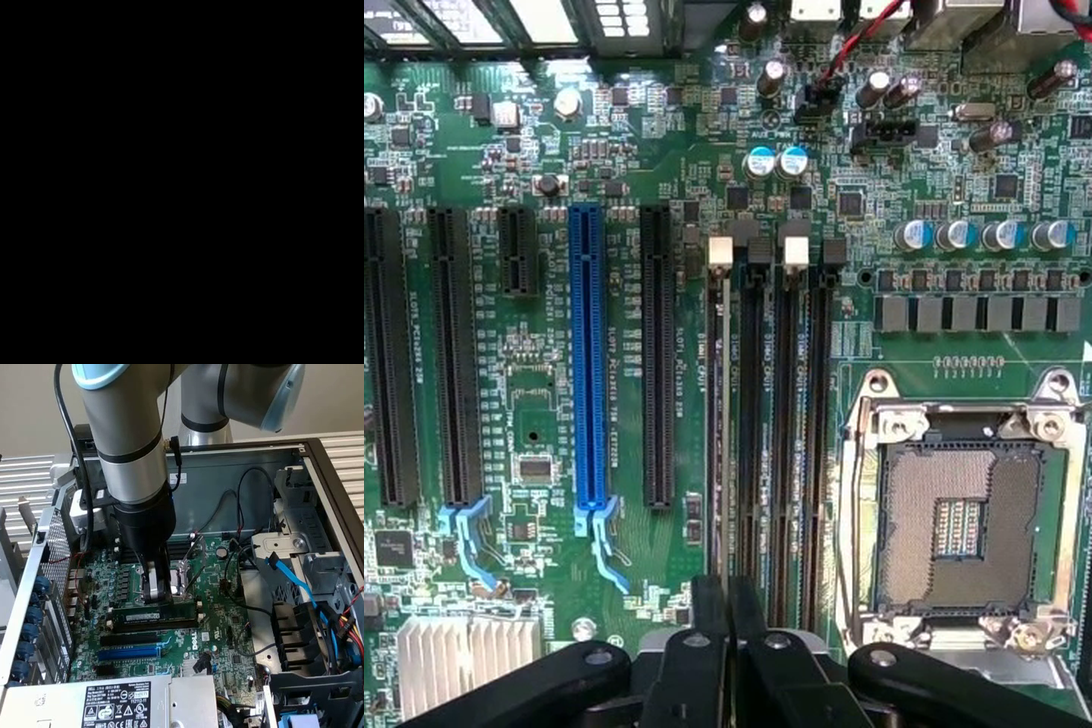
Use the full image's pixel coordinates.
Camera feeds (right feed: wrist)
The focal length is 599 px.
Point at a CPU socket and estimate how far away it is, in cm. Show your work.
Position in the image: (959, 524)
Opposite edges: (837, 509), (1076, 525)
Apparent size = sqrt((1076 - 837)**2 + (525 - 509)**2) = 240 px
True size ~ 7.8 cm
Distance = focal length * true size / apparent size = 599 * 7.8 / 240 = 19.5 cm
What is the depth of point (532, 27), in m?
0.156
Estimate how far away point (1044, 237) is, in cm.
17.2
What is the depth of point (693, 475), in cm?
19.0
